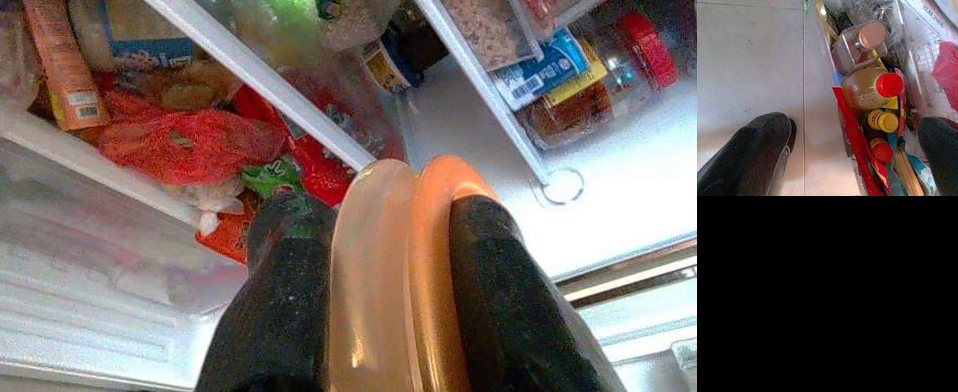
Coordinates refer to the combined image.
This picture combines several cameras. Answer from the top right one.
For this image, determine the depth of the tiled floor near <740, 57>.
63.0 cm
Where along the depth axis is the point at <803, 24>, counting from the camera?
65.4 cm
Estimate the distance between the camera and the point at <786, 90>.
65.2 cm
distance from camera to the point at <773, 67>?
64.4 cm
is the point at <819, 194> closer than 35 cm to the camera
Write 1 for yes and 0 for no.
0
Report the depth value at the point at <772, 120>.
8.7 cm
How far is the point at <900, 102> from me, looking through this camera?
34.3 cm
